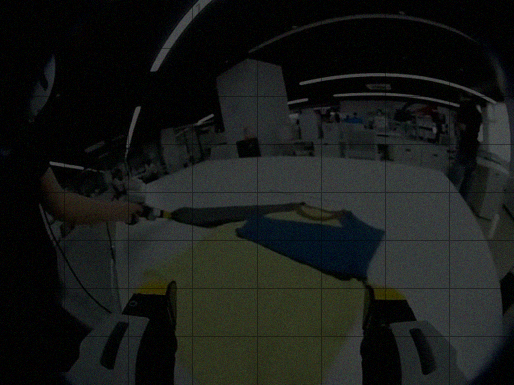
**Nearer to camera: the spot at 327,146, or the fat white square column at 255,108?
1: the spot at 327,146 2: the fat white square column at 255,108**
1

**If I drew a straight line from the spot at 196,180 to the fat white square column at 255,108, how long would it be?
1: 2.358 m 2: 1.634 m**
1

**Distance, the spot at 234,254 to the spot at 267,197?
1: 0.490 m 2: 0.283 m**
2

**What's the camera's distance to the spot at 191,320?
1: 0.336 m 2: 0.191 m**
2

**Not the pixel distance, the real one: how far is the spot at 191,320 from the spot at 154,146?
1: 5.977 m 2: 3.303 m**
1

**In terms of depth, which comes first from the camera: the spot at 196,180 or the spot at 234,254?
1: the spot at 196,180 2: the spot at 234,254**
2

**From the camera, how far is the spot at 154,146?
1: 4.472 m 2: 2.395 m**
1

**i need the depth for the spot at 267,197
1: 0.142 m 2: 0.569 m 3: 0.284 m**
2

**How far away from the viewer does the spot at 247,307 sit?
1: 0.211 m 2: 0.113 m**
1

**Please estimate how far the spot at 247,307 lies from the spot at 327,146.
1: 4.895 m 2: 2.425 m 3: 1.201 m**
2

